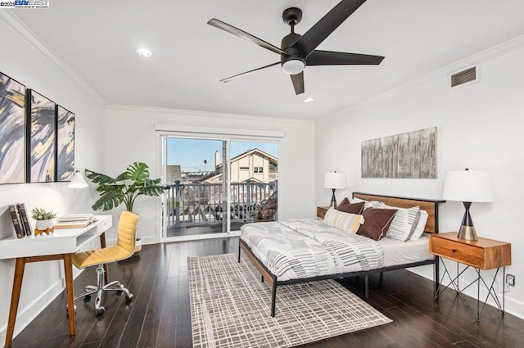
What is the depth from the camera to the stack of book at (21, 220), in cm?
201.4
